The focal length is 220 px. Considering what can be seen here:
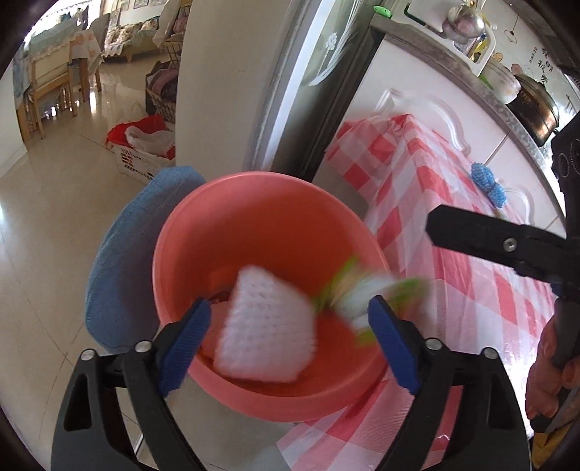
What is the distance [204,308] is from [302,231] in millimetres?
189

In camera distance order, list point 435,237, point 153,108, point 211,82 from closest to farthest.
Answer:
1. point 435,237
2. point 211,82
3. point 153,108

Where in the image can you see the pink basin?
(253, 217)

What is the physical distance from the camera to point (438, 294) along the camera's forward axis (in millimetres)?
118

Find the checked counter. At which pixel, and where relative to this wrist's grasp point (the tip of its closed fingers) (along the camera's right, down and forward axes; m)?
(452,217), offset (0.068, -0.044, -0.055)

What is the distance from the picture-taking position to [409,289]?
0.134 metres

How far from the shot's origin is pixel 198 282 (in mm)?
295

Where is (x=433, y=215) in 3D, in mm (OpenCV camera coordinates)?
(61, -10, 82)

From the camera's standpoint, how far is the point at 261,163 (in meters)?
0.320

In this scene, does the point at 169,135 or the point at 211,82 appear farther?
the point at 169,135

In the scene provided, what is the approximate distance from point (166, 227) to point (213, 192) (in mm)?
62

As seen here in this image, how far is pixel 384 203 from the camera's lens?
32.7 cm

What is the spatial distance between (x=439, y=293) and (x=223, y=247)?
25.5 cm

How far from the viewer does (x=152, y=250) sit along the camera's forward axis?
0.197 m

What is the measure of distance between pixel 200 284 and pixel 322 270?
0.587ft

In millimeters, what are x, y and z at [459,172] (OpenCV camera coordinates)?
(294, -118, 295)

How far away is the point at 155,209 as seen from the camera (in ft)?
0.656

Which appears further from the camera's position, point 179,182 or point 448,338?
point 179,182

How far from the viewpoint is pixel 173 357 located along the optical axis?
6.7 centimetres
